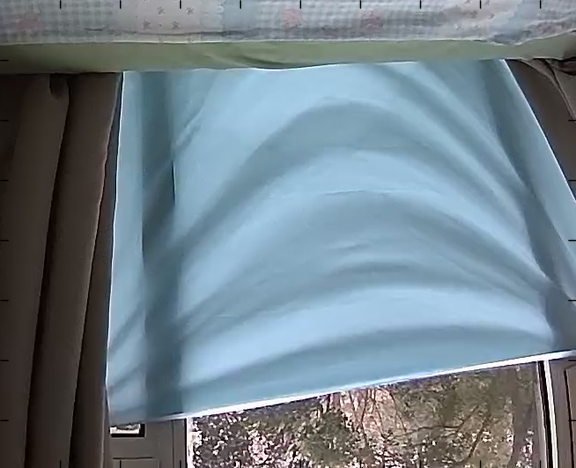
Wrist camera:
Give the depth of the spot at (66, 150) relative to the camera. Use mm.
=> It's roughly 903 millimeters from the lens.
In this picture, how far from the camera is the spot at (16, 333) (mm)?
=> Around 758 millimeters.
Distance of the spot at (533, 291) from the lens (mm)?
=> I'd say 1242 millimeters.
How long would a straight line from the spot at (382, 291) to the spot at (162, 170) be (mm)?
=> They're about 549 millimeters apart.
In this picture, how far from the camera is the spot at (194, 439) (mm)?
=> Approximately 1030 millimeters.
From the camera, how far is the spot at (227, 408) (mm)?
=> The depth is 1026 millimeters.
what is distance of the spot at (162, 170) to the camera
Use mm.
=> Depth: 1144 millimeters.
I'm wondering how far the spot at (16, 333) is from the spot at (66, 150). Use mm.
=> About 349 millimeters.
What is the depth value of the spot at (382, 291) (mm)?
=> Its depth is about 1166 millimeters.
